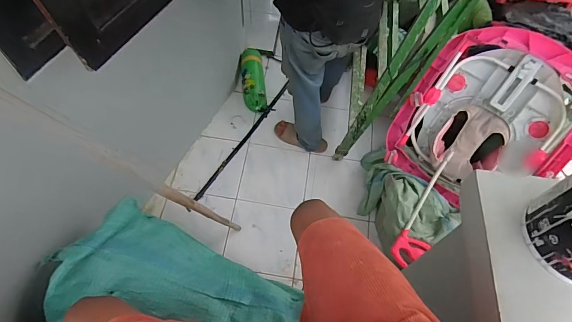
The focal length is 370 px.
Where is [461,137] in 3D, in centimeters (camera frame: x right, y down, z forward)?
(68.9, -9.3, 144.0)

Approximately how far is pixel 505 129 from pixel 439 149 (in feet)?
0.794

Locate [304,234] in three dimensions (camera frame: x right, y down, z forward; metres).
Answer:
(0.033, 0.131, 0.653)

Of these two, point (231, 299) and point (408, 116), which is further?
point (408, 116)

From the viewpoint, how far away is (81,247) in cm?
93.7

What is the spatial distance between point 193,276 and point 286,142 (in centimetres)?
82.7

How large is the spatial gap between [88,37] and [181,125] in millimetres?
866

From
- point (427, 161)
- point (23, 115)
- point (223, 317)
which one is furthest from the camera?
point (427, 161)

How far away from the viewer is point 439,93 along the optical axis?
1.443 metres

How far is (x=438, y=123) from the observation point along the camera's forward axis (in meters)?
1.485

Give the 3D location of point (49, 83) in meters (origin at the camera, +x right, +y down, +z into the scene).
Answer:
(-0.597, -0.194, 0.925)

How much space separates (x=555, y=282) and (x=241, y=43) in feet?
5.525

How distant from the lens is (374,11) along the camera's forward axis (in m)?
1.145

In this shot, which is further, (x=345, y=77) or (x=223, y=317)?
(x=345, y=77)

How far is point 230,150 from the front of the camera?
1751mm

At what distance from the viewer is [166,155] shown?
5.197ft

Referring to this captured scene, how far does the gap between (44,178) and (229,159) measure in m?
0.814

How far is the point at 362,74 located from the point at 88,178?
4.238 ft

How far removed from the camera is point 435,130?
4.919 feet

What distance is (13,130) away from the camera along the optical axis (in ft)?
2.834

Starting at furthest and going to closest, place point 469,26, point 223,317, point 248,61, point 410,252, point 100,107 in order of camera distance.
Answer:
point 248,61 → point 469,26 → point 410,252 → point 100,107 → point 223,317

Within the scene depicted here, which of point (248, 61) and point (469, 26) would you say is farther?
point (248, 61)

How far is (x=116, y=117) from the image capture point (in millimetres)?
1236
